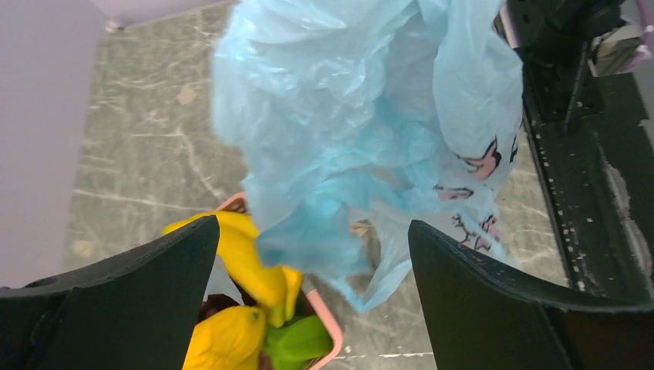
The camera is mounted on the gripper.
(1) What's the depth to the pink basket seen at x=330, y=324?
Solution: around 33.2 centimeters
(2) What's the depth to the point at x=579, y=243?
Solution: around 37.5 centimeters
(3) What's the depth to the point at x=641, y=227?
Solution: around 36.4 centimeters
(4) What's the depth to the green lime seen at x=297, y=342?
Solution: around 31.3 centimeters
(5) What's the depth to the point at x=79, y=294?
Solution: around 6.6 centimeters
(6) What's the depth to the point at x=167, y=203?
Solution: around 51.4 centimeters
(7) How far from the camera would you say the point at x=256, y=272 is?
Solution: around 30.6 centimeters
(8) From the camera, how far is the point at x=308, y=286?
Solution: around 34.8 centimeters
